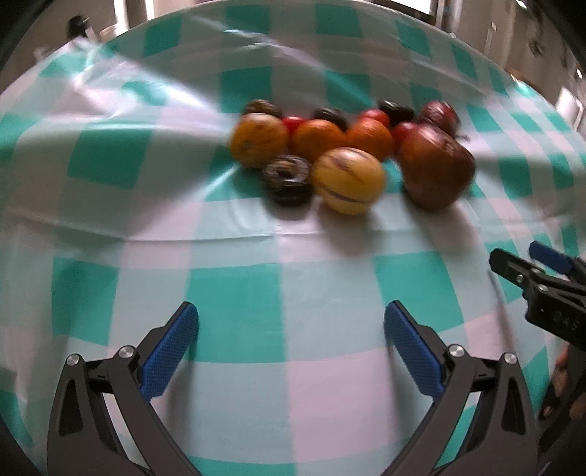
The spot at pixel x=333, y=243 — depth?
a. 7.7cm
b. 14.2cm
b
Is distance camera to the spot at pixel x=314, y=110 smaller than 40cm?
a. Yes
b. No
a
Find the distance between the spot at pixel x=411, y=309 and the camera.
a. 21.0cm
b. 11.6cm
b
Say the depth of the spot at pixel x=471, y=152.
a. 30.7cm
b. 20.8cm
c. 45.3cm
b
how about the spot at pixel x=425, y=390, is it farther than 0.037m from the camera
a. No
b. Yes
b
